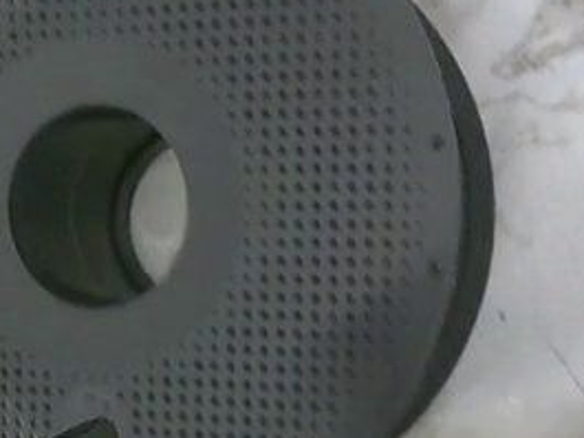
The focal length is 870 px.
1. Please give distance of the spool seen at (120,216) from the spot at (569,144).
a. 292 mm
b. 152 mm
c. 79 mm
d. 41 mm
b
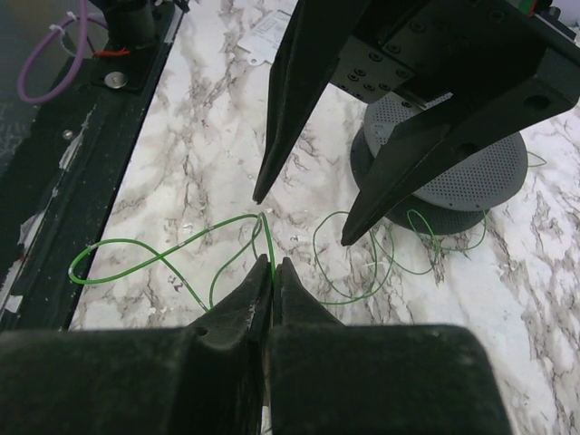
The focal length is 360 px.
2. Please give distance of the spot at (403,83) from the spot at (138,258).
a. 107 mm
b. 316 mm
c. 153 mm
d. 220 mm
b
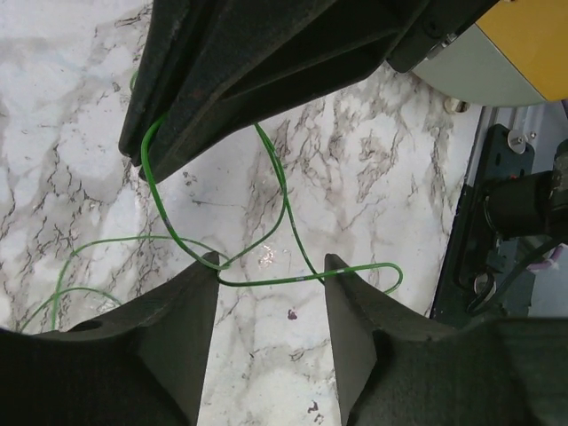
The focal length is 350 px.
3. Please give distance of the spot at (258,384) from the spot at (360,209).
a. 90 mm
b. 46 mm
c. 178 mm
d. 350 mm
c
